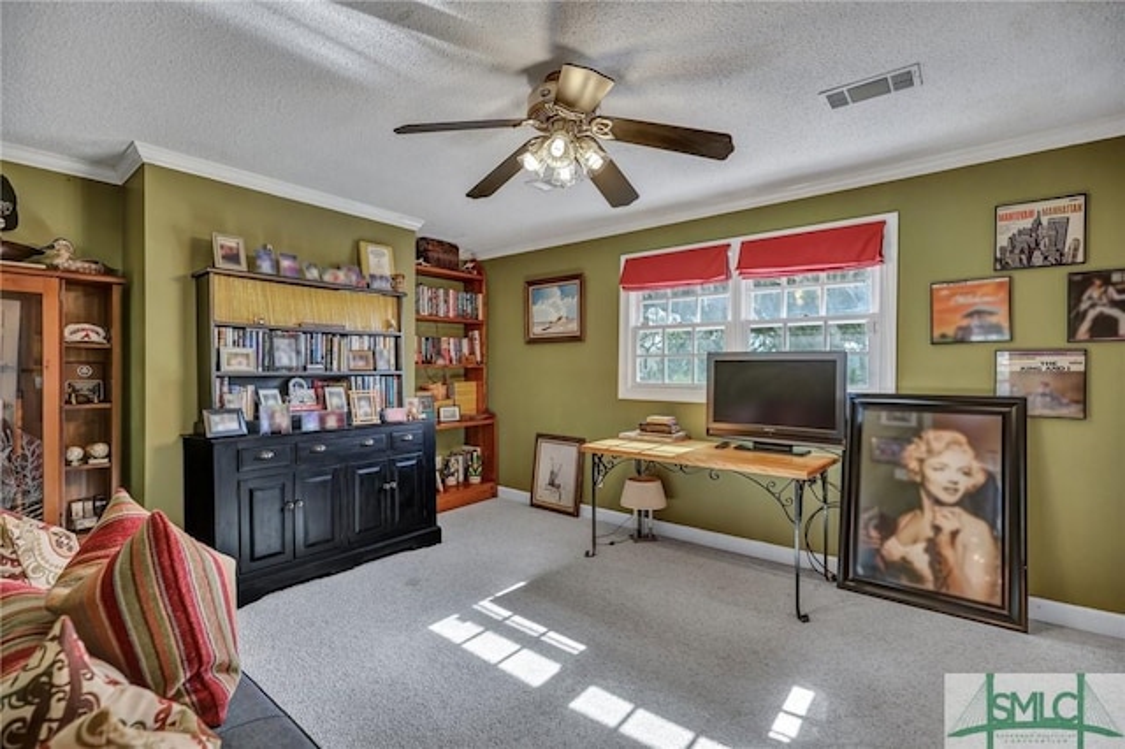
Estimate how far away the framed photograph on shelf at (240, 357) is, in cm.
315.8
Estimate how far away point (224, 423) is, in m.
2.956
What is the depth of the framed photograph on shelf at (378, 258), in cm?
395.7
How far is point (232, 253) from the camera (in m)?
3.143
